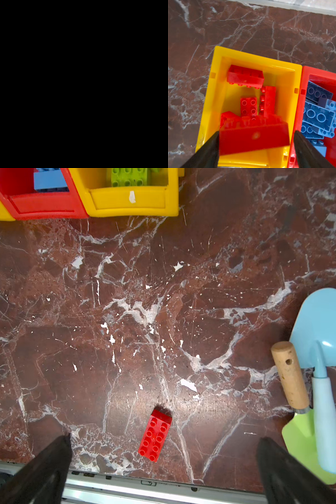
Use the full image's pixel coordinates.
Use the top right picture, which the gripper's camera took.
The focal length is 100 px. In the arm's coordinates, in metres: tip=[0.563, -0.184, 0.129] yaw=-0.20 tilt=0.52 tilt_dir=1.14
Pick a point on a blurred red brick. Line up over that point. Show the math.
Blurred red brick: at (254, 136)
Spot straight below the gripper: (256, 137)
Gap right in the picture ≈ -0.003 m
Gap up in the picture ≈ 0.005 m
Picture right, in the arm's axes = (cos(yaw), sin(yaw)) = (cos(-0.20), sin(-0.20)) = (0.980, -0.199)
Picture up, in the arm's axes = (-sin(yaw), cos(yaw)) = (0.199, 0.980)
Move = gap right · picture right + gap up · picture up = -0.003 · (0.980, -0.199) + 0.005 · (0.199, 0.980) = (-0.002, 0.005) m
Target = tip + move = (0.563, -0.184) + (-0.002, 0.005) = (0.561, -0.179) m
Distance to move = √((-0.002)² + 0.005²) = 0.005 m
Lined up before moving (within 0.02 m)? 0.005 < 0.02, so yes
